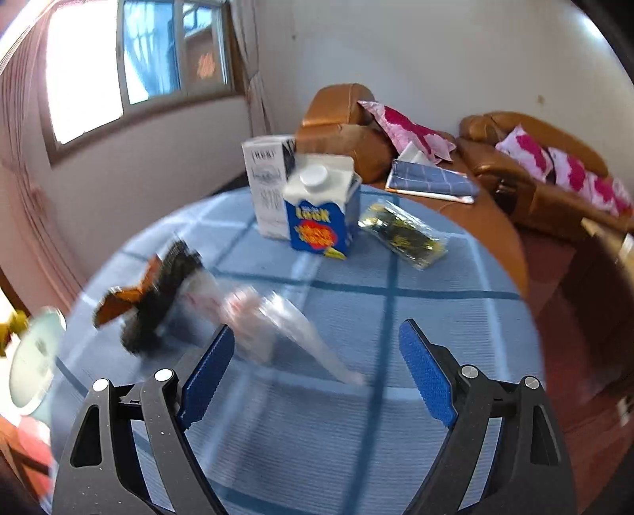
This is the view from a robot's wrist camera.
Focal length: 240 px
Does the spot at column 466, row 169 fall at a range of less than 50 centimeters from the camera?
No.
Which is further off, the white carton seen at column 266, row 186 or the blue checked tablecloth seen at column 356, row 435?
The white carton.
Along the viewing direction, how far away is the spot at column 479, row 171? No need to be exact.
123 centimeters.
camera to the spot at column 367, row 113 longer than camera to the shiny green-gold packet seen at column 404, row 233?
Yes.
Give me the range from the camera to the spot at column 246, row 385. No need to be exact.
17 centimeters.
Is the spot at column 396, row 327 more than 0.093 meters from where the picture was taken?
Yes.
